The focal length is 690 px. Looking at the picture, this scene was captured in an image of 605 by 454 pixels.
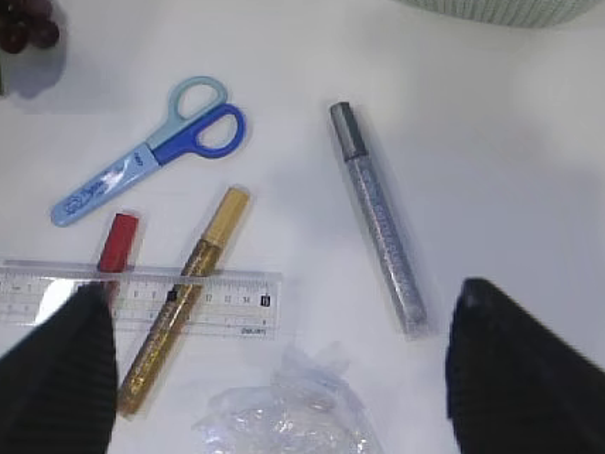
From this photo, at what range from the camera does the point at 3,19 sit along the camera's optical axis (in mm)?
379

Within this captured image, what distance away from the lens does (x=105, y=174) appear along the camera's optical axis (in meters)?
0.40

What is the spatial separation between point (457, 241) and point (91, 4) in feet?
0.87

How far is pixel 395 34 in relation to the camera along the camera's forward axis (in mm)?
391

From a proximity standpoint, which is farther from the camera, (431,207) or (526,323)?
(431,207)

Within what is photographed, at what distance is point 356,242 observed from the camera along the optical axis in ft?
1.23

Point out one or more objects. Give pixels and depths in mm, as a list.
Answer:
- ruler (133, 296): 377 mm

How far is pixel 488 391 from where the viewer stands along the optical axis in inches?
4.09

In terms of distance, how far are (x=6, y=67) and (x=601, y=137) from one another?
349 millimetres

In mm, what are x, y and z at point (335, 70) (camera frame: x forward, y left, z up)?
(392, -19, 90)

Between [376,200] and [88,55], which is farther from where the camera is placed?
[88,55]

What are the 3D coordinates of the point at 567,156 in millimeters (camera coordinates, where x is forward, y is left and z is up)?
(366, -138, 37)

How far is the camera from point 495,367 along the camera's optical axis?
0.10 metres

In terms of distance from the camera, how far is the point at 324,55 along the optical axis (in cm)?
39.5

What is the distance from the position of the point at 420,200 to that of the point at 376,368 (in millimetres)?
90

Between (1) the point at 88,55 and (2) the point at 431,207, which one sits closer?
(2) the point at 431,207

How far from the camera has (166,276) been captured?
375 mm

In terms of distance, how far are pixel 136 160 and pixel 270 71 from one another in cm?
9.3
